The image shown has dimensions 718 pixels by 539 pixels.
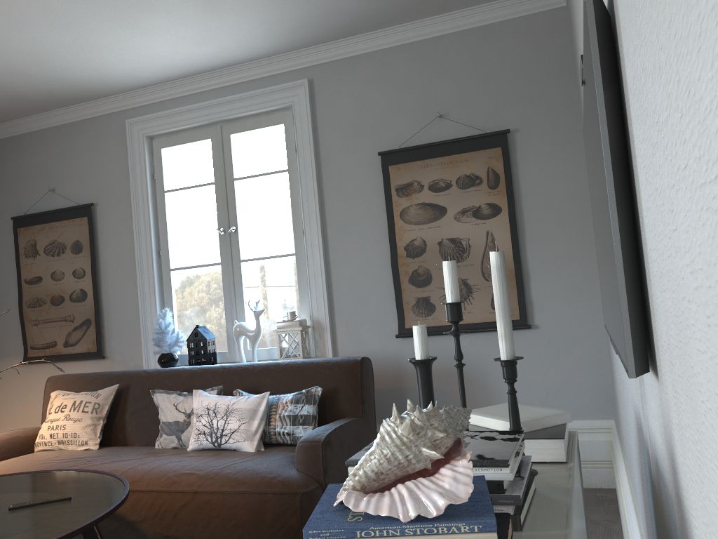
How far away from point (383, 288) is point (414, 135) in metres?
0.94

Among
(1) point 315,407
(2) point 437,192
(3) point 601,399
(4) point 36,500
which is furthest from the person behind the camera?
(2) point 437,192

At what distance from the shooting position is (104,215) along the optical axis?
4.54 meters

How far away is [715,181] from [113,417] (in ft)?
12.5

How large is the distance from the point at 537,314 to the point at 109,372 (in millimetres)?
2592

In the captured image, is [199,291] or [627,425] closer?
[627,425]

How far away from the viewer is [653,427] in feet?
3.53

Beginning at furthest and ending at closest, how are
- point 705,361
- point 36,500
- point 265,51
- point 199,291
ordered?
point 199,291 → point 265,51 → point 36,500 → point 705,361

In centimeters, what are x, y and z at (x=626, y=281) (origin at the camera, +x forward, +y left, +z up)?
(91, -39, -2)

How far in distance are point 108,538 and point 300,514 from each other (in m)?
0.96

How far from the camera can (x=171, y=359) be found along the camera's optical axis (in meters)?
4.16

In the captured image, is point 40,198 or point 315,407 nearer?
point 315,407

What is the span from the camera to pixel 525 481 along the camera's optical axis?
1.01 meters

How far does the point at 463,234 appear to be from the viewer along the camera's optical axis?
11.8 ft

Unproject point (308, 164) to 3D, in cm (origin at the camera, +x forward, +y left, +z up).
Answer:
(398, 33, 65)

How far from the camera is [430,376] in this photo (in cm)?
128

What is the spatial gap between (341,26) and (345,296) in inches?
63.8

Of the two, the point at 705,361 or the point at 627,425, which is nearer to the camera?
the point at 705,361

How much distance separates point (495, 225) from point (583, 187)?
0.52 m

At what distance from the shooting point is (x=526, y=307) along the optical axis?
139 inches

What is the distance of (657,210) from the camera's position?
707 mm

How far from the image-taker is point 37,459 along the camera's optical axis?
3.28m

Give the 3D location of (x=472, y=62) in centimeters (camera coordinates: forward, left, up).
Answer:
(366, -67, 119)
